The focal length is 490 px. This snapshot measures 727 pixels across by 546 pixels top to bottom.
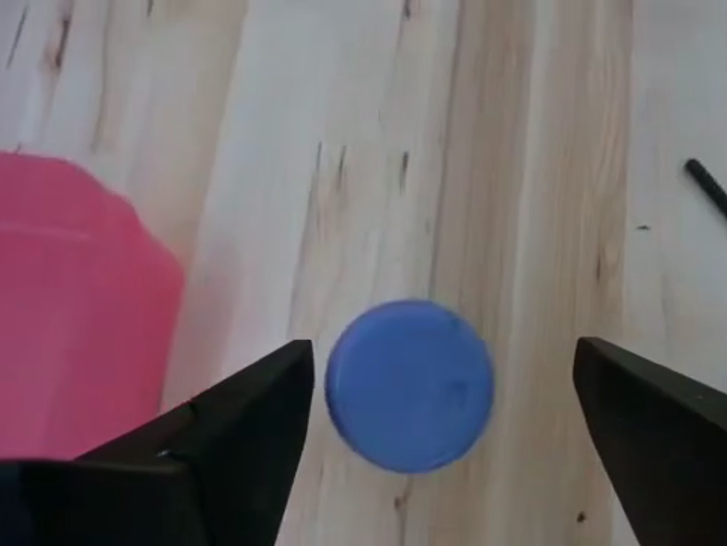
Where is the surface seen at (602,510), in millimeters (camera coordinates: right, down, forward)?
(89, 88, 173)

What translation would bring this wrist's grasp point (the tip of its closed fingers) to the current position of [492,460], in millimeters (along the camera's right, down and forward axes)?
(29, 51, 73)

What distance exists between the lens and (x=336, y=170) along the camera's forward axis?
21.0 centimetres

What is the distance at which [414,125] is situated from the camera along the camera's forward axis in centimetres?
21.2

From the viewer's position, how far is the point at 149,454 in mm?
61

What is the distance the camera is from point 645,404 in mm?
76

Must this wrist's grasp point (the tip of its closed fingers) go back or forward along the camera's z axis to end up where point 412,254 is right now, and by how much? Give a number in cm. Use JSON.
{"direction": "forward", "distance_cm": 9.2}

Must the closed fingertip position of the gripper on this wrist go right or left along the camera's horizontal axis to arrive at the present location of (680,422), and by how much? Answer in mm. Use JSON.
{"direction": "right", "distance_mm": 27}

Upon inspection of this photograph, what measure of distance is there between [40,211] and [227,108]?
8.9 cm

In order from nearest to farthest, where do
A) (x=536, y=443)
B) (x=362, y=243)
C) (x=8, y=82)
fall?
1. (x=536, y=443)
2. (x=362, y=243)
3. (x=8, y=82)

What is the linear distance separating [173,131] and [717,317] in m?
0.240

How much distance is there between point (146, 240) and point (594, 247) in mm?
184

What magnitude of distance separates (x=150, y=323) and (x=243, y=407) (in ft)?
0.475

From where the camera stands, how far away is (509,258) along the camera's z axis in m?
0.196

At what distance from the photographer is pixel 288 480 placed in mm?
91

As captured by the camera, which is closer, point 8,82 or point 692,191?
point 692,191

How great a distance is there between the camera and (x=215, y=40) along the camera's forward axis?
228 millimetres

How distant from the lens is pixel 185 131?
8.66 inches

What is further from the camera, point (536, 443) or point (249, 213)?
point (249, 213)

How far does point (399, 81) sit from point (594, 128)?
8.8 cm

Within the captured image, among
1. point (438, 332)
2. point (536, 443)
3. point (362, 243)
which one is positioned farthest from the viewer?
point (362, 243)

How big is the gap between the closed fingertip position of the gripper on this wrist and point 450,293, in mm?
89

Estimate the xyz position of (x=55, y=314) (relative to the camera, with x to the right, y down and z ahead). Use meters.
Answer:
(-0.123, 0.017, 0.207)

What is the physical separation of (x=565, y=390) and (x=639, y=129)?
0.117 meters

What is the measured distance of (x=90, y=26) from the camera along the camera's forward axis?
0.235 m

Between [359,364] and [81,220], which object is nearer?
[359,364]

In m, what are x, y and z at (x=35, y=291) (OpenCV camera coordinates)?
(-0.132, 0.008, 0.210)
